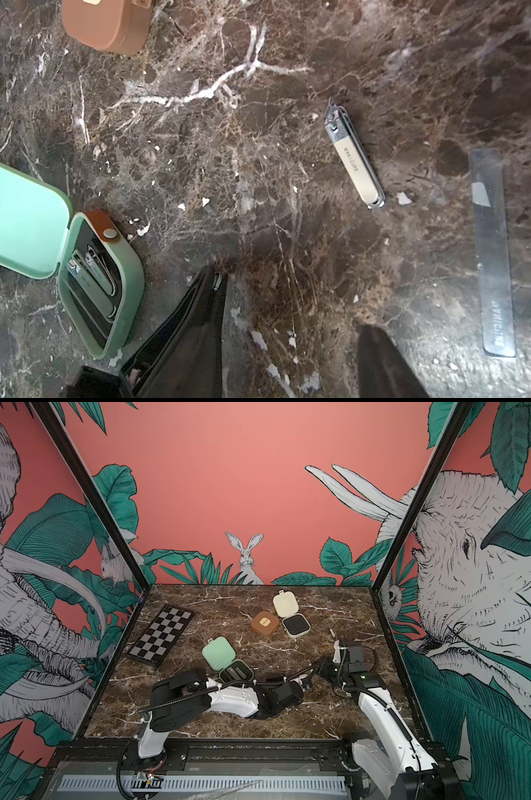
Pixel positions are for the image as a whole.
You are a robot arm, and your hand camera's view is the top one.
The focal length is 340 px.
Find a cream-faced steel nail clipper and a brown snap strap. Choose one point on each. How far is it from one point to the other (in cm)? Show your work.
Cream-faced steel nail clipper: at (354, 157), depth ≈ 18.5 cm
Brown snap strap: at (105, 230), depth ≈ 31.6 cm
Offset in the image plane ≈ 21.5 cm
Depth offset = 31.6 - 18.5 = 13.1 cm
Straight-line distance = √(offset in the image plane² + depth offset²) = √(21.5² + 13.1²) = 25.2 cm
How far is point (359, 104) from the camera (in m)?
0.192
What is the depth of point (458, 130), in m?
0.164
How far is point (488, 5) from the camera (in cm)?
15.7
